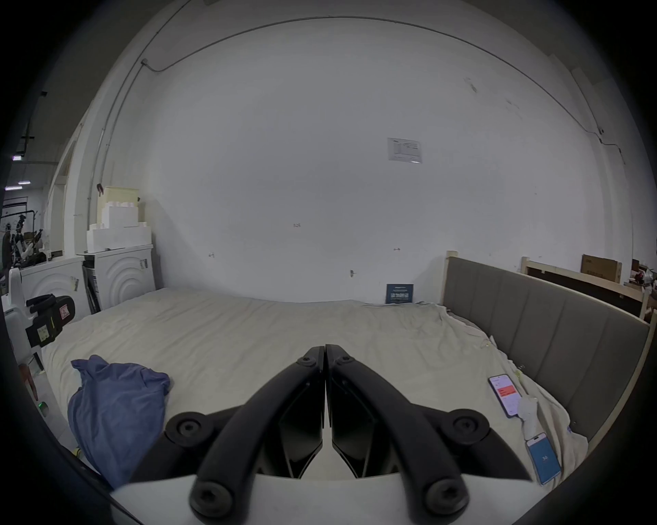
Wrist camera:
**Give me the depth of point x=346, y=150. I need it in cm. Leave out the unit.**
106.7

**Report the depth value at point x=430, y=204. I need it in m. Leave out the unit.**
1.076

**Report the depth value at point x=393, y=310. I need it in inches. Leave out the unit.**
39.8

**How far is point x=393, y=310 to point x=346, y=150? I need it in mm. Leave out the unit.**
981

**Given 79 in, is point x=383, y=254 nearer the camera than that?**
Yes.

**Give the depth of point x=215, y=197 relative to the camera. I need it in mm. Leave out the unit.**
1168

